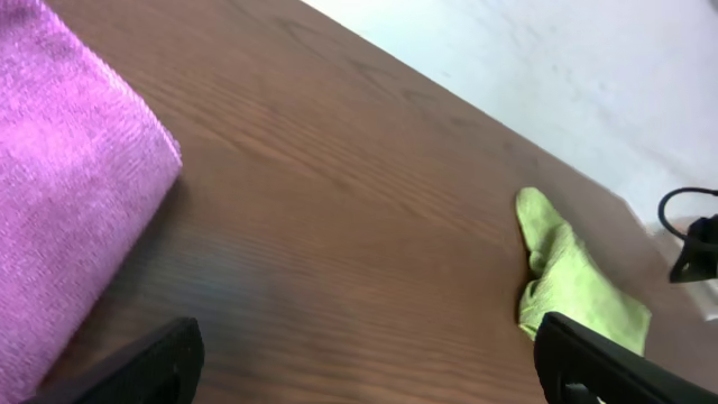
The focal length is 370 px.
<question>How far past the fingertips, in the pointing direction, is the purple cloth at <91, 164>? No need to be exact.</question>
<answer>6 cm.</answer>
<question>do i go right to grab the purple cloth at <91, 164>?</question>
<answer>No.</answer>
